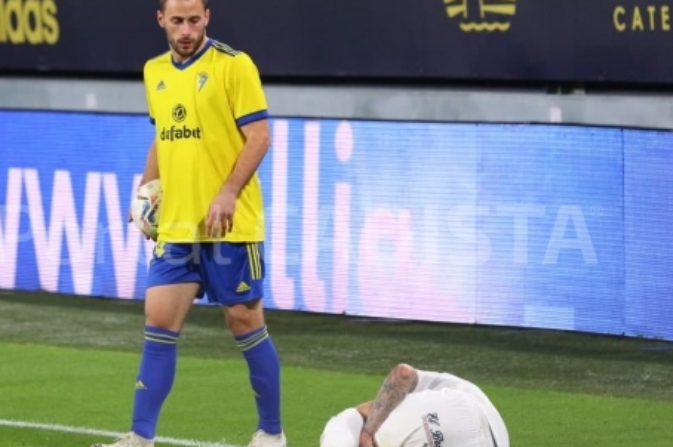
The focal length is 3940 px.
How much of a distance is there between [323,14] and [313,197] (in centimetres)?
179

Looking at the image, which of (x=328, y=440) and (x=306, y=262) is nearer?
(x=328, y=440)

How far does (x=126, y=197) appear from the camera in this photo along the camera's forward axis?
31315mm

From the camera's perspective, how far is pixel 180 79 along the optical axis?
1759 cm

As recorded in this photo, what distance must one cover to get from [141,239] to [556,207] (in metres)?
5.05

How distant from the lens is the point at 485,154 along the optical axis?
27.9 metres

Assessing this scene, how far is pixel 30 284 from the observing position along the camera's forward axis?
32.6m

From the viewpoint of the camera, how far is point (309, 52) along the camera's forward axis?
102ft

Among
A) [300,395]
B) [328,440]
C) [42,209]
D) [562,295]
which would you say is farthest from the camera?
[42,209]

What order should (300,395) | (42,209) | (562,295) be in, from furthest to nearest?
(42,209)
(562,295)
(300,395)

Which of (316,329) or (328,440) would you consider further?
(316,329)

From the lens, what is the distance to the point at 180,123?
17.5 m

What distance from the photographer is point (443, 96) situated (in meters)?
30.4

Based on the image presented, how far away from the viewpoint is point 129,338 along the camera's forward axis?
27.6 m

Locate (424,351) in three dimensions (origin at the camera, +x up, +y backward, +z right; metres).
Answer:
(-0.85, -26.05, 0.58)

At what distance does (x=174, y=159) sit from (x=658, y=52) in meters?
10.2

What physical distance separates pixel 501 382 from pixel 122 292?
28.0ft

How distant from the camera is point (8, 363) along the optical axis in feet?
82.1

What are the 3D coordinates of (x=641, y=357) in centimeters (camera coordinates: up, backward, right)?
(-85, -2495, 193)

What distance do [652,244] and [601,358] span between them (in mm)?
1240

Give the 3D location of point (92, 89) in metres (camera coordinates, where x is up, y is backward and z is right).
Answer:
(1.18, -34.77, -2.15)

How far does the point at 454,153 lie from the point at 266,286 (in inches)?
95.9
